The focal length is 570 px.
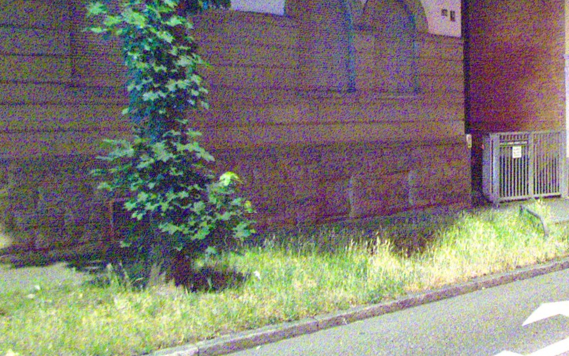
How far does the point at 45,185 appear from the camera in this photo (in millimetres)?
7219

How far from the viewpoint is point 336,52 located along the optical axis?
9498 mm

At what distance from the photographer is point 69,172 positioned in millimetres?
7298

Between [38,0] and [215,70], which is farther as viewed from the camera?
[215,70]

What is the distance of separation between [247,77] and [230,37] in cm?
60

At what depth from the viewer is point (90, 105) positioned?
24.4 ft

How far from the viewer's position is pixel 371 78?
974cm

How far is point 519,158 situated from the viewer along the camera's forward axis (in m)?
12.1

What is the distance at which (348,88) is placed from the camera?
968 centimetres

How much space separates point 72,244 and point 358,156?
4490 millimetres

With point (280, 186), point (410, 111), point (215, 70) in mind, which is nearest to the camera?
point (215, 70)

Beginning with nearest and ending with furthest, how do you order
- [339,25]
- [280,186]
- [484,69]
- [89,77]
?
1. [89,77]
2. [280,186]
3. [339,25]
4. [484,69]

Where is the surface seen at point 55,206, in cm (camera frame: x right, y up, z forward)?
(-263, -30, 726)

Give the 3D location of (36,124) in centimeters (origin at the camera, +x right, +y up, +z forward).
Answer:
(-282, 61, 714)

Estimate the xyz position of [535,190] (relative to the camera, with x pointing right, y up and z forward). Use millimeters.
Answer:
(5938, -313, 12920)

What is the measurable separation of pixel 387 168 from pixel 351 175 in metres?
0.76

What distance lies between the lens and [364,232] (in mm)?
8557

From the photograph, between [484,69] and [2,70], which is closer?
[2,70]

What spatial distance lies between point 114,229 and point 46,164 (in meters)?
1.11

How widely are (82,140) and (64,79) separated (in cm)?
72

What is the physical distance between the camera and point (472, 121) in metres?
16.8

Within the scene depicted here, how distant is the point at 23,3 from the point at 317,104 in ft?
13.7

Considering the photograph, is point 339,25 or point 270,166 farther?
point 339,25
